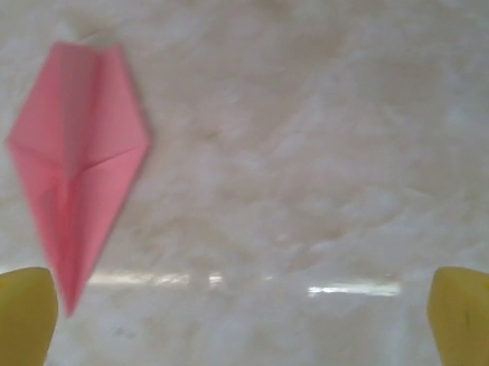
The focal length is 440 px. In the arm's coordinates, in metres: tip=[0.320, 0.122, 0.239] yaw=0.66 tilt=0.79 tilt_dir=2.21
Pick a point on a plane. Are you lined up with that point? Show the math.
Plane: pixel (80, 157)
Where the gripper would land if lowered vertically: (233, 280)
Offset right in the picture ≈ -0.118 m
Offset up in the picture ≈ 0.088 m
Picture right, in the arm's axes = (cos(yaw), sin(yaw)) = (cos(0.66), sin(0.66)) = (0.790, 0.613)
Picture up, in the arm's axes = (-sin(yaw), cos(yaw)) = (-0.613, 0.790)
Move = offset right × picture right + offset up × picture up = -0.118 × (0.790, 0.613) + 0.088 × (-0.613, 0.790) = (-0.147, -0.003) m
Goal = tip + move = (0.320, 0.122) + (-0.147, -0.003) = (0.173, 0.119) m
Distance to move = √((-0.147)² + (-0.003)²) = 0.147 m
Lined up (within 0.02 m)? 0.147 ≥ 0.02, so no
